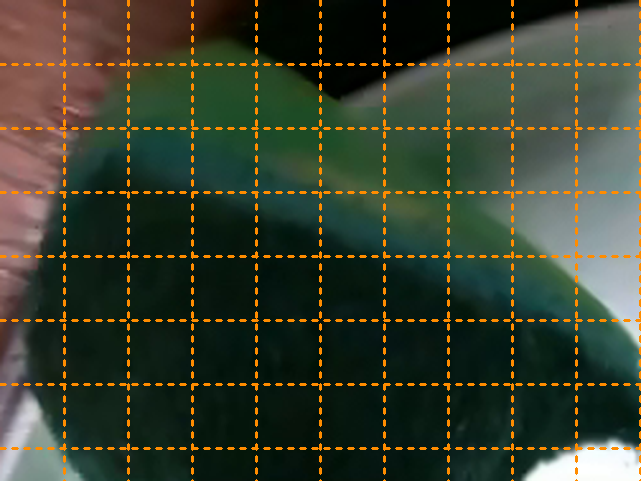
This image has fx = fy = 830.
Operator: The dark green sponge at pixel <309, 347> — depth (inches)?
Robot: 3.1 inches
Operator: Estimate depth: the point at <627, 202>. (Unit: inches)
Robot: 4.5 inches
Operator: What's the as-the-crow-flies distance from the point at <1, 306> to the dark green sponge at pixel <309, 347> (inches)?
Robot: 2.4 inches
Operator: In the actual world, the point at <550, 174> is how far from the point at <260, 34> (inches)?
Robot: 1.7 inches
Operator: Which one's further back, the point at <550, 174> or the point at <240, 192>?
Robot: the point at <550, 174>
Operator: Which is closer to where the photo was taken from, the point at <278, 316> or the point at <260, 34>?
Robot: the point at <278, 316>
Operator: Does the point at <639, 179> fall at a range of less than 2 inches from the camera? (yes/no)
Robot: no
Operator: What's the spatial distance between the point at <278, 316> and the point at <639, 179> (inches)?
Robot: 2.3 inches
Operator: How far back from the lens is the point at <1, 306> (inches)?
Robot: 4.7 inches
